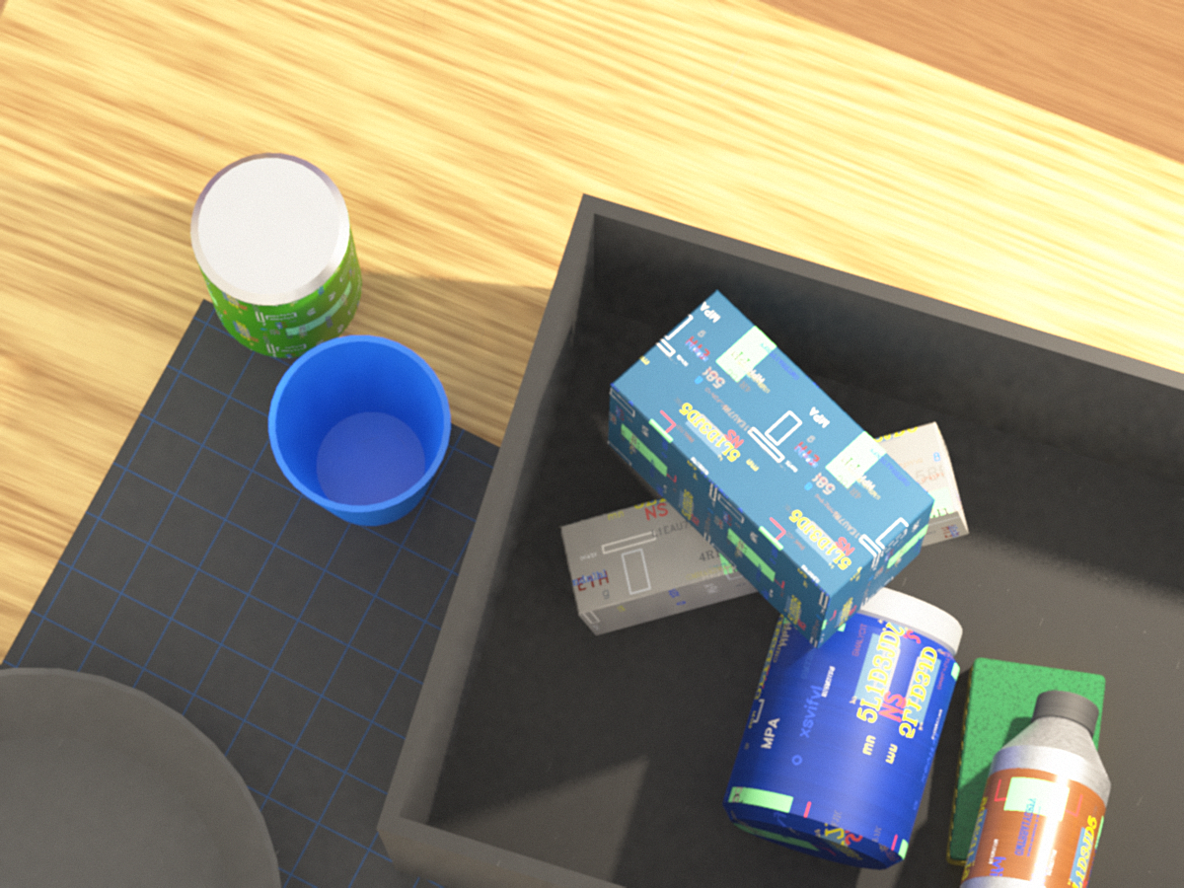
1. Would a 0.13 ft slot accommodate the can widthwise?
No.
